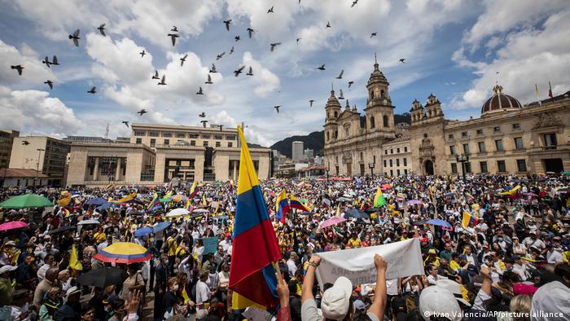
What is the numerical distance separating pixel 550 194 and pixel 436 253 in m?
19.0

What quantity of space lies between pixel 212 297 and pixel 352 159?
71434mm

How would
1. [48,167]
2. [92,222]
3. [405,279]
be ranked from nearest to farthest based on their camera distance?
[405,279] < [92,222] < [48,167]

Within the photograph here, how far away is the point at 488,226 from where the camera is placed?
10.2 m

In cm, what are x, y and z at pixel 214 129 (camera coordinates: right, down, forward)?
(-2361, -1023, 7800)

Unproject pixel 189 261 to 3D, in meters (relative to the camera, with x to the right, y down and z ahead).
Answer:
(-2.85, 2.99, 6.93)

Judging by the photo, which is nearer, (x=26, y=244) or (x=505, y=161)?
(x=26, y=244)

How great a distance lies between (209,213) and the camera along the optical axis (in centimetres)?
1692

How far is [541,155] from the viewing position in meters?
34.7

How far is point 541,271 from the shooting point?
4.04 m

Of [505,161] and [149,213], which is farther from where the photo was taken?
[505,161]

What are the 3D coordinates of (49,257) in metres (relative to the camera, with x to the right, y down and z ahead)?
(-5.74, 2.37, 5.66)

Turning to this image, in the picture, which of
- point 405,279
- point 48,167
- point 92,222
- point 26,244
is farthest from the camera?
point 48,167

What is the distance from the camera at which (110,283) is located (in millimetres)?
4488

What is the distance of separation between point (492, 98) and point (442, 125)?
11380mm

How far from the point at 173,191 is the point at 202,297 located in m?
28.6

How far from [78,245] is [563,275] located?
1263 centimetres

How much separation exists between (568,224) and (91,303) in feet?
56.8

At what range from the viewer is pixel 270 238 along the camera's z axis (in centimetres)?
311

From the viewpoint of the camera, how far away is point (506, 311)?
2.93 m

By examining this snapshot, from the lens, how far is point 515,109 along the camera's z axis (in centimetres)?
4212

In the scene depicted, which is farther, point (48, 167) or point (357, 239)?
point (48, 167)

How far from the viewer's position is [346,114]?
76125 mm
